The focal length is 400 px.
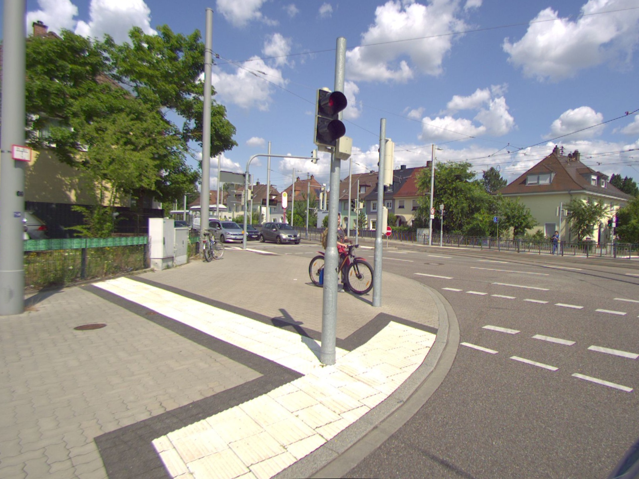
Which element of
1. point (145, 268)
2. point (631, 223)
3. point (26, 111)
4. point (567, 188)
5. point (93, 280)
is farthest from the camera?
point (567, 188)

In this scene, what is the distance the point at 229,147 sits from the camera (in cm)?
1686

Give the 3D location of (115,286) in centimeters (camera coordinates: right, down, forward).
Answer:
(-413, 92, 826)

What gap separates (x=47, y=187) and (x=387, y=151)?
1667 centimetres

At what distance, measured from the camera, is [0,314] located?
19.0 ft

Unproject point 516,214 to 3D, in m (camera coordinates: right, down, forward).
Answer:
(20.97, -2.60, 41.11)

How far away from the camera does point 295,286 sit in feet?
30.2

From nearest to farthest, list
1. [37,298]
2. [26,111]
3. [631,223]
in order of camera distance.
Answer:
[26,111] → [37,298] → [631,223]

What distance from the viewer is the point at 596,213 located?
120 ft

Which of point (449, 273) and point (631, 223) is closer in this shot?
point (449, 273)

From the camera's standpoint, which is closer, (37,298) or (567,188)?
(37,298)

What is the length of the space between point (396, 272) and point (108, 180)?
9.17 metres

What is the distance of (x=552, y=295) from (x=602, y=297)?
3.38ft

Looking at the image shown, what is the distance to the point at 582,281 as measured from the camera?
11052 millimetres

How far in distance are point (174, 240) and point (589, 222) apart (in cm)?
3964

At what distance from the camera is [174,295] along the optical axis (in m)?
7.54

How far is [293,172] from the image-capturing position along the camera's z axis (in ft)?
175

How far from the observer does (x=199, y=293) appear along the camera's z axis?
26.1 feet

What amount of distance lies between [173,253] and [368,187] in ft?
186

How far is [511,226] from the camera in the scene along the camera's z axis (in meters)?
46.2

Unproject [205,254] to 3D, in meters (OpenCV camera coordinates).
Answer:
(-3.80, 0.48, 13.52)

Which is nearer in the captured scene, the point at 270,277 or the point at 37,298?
the point at 37,298

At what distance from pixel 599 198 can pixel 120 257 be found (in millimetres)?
47075
